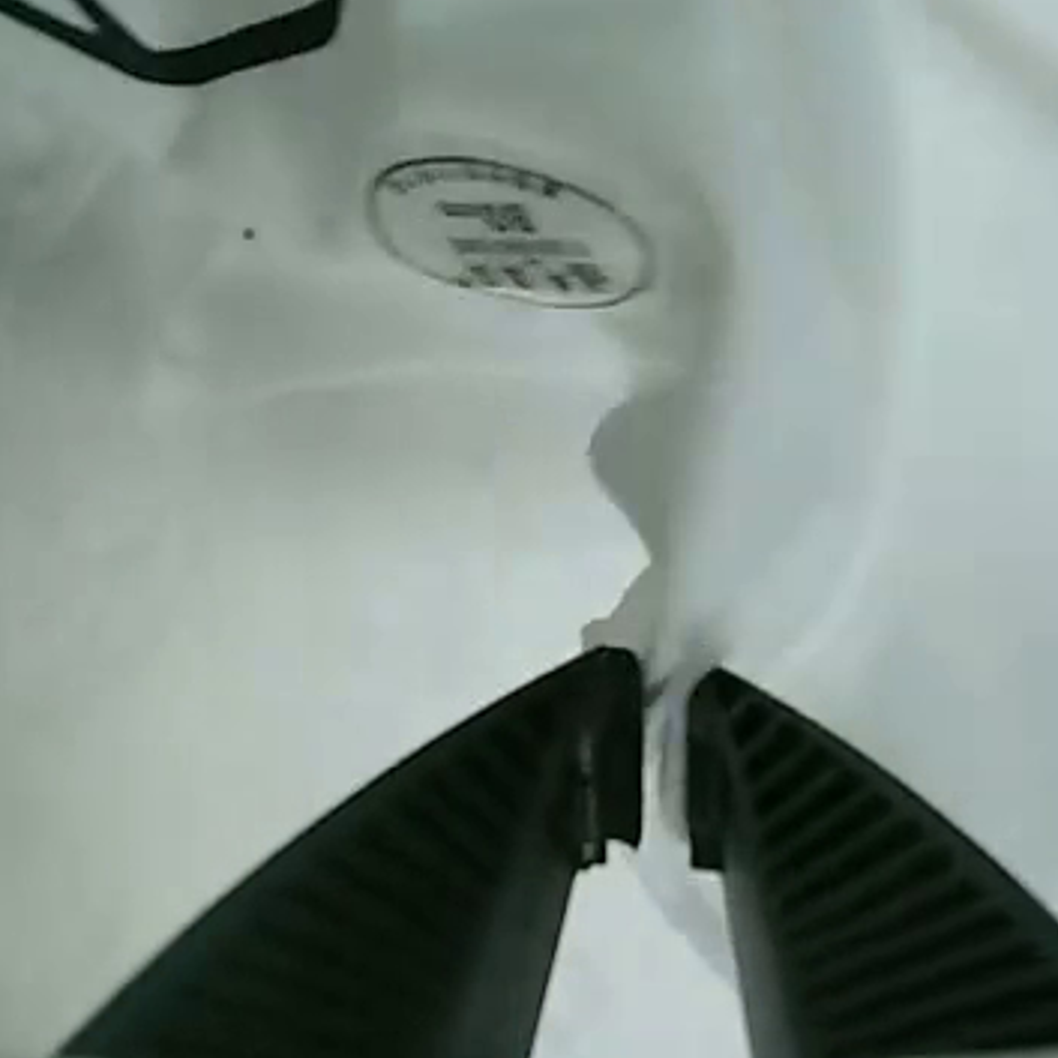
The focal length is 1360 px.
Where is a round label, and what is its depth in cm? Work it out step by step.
Location: (511, 232)
Edge pixels: (370, 199), (651, 262)
Size in pixels = sqrt((651 - 370)^2 + (262 - 199)^2) = 288 px
Real size ≈ 3.6 cm
Distance = focal length * real size / size in pixels = 1360 * 3.6 / 288 = 17.0 cm
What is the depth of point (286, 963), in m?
0.090
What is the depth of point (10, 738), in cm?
21.1
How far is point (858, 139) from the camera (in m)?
0.177
